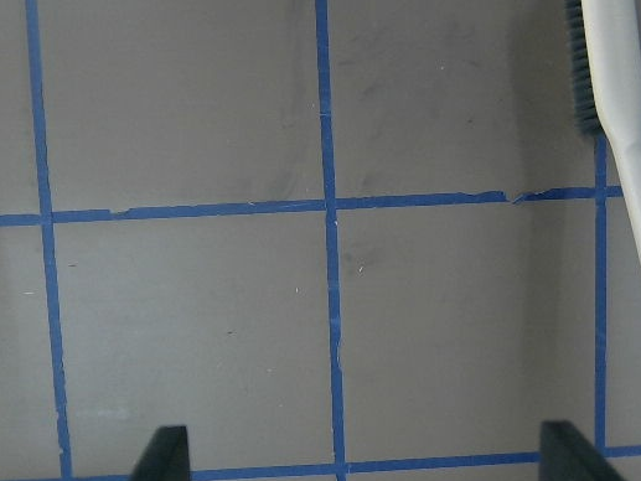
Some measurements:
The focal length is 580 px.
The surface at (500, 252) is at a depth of 19.8 in.
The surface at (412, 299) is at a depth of 19.9 in.
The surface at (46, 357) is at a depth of 19.8 in.
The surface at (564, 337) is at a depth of 20.2 in.
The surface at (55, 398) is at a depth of 20.0 in.
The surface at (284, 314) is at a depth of 19.9 in.
